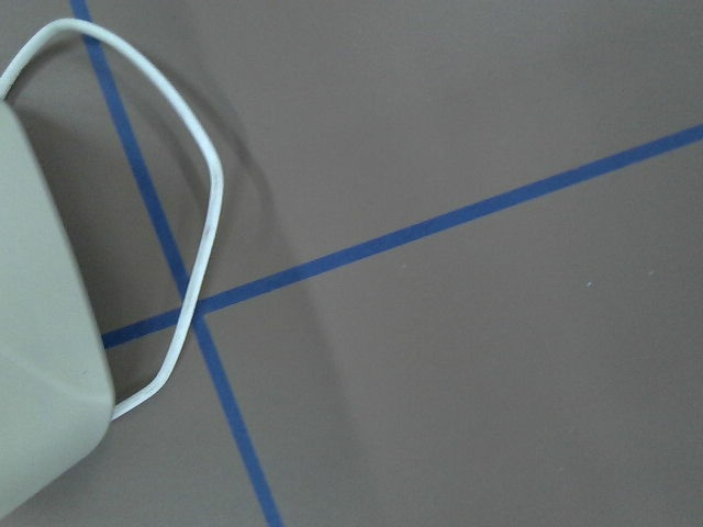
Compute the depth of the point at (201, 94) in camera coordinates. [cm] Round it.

33cm.

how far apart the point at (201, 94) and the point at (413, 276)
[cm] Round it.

18cm.

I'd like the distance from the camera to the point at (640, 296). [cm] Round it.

34cm.

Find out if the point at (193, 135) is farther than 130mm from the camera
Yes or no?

Yes.

